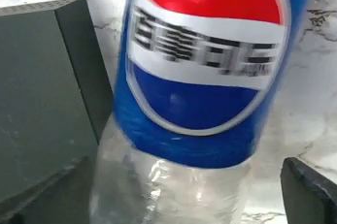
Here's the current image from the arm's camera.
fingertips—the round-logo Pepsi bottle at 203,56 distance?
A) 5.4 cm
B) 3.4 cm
A)

